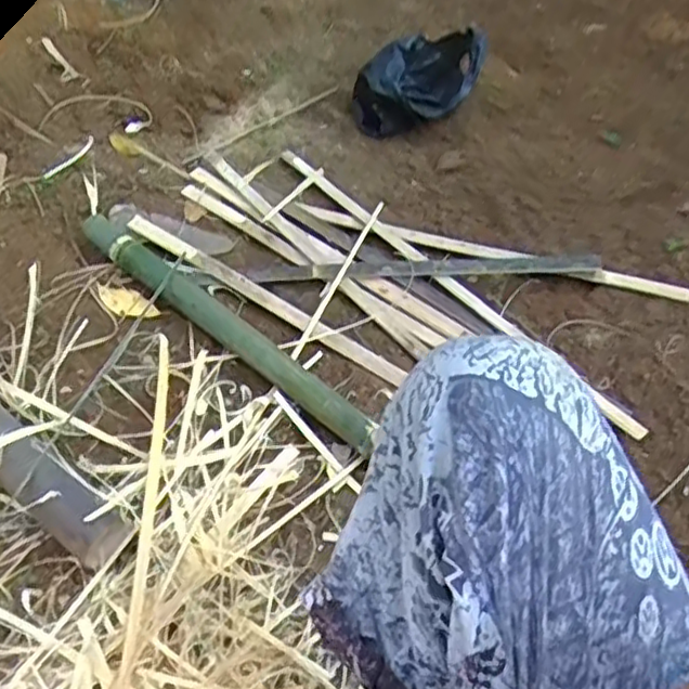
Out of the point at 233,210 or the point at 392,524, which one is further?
the point at 233,210

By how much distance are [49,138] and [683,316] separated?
104.5 centimetres

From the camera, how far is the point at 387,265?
1.055 m

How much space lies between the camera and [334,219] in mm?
1131

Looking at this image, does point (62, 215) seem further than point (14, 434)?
Yes

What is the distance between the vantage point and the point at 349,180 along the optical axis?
122.3cm

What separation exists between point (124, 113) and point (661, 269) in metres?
0.925

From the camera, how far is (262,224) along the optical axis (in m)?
1.103

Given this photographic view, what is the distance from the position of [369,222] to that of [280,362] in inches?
12.64

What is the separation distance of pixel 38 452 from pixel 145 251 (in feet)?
1.132

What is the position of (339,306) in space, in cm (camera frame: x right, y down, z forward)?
(-0.7, -5.4, 102.1)

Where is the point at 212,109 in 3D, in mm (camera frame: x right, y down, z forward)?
(-240, -428, 1335)

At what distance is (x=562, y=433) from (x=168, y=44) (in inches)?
51.85

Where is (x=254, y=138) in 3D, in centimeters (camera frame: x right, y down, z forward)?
(-15.7, -35.8, 126.8)

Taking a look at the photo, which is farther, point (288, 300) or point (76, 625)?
point (288, 300)

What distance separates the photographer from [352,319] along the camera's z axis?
1008 mm

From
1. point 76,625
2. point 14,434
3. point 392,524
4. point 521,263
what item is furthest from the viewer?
point 521,263

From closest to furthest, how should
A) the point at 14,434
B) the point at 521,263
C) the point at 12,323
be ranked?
the point at 14,434
the point at 12,323
the point at 521,263

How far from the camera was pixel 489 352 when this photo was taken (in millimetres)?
440

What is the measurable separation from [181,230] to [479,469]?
79.0cm

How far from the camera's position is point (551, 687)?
415 millimetres

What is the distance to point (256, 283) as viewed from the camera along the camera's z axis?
1.037 m

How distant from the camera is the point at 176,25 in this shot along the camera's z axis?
1.511 m
